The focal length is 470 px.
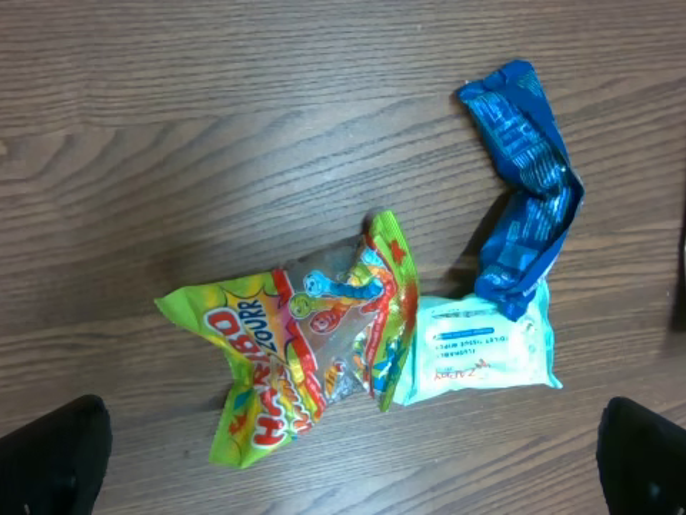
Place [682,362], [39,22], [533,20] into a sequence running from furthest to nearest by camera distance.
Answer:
[682,362] → [533,20] → [39,22]

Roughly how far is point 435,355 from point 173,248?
7.63 inches

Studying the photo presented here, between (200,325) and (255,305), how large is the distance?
0.038 m

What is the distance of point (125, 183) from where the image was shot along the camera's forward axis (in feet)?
1.000

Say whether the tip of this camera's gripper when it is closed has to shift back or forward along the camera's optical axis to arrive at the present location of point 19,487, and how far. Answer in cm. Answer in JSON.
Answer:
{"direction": "back", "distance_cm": 2.3}

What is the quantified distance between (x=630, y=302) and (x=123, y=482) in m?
0.422

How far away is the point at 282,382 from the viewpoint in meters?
0.287

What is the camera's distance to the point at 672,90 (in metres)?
0.369

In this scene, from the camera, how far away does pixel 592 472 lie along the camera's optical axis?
0.284ft

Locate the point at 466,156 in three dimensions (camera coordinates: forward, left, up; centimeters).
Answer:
(34.5, -9.2, 7.5)

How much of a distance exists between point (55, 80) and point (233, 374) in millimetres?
223

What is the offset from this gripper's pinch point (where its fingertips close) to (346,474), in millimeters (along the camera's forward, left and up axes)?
(264, -3, -134)

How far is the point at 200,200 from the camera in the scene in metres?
0.315

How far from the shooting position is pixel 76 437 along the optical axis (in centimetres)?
8.6

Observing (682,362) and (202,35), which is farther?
(682,362)

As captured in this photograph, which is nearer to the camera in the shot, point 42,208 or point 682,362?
point 42,208

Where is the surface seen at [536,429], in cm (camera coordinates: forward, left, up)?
(38.6, -16.3, -14.5)

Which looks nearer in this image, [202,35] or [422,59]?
[202,35]

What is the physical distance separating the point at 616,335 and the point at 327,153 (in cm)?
28.7

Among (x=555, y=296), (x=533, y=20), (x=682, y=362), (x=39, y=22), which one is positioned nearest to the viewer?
(x=39, y=22)

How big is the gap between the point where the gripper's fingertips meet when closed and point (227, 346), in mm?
215

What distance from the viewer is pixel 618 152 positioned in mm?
367

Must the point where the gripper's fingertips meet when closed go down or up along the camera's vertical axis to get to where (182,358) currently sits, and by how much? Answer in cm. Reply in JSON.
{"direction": "down", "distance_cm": 3.7}

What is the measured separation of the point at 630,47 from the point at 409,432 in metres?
0.349

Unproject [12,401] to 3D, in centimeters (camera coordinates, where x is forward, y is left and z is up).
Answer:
(30.9, 22.1, -9.6)

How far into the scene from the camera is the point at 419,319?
32.1cm

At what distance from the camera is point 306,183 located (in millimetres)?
326
